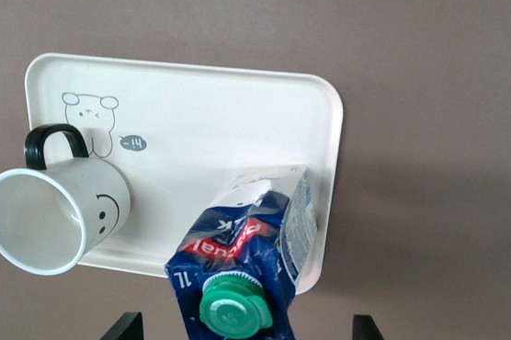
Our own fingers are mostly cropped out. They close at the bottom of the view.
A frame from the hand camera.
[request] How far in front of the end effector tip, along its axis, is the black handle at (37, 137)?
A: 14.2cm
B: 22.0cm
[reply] A
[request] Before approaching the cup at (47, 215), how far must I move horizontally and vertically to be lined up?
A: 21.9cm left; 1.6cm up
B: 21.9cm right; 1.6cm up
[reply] A
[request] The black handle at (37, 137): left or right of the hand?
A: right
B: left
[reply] B
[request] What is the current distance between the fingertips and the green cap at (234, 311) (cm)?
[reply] 1.0cm
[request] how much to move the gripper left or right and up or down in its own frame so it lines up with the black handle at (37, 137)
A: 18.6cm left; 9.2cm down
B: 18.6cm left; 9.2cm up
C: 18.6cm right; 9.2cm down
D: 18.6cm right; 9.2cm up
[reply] B
